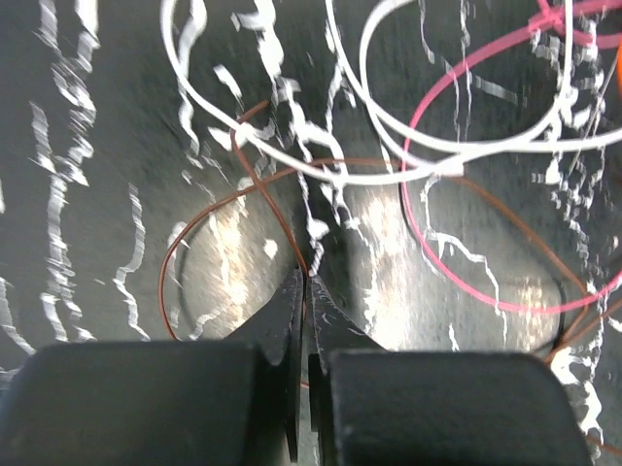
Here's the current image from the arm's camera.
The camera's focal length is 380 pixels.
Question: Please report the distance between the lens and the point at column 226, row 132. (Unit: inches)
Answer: 5.9 inches

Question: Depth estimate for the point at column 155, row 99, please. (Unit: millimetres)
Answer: 149 millimetres

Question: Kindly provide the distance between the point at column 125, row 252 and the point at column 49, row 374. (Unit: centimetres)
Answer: 13.0 centimetres

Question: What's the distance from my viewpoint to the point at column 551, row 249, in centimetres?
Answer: 15.6 centimetres

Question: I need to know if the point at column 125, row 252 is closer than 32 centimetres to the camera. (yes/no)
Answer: Yes

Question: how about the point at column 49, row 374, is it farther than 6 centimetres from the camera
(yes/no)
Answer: No

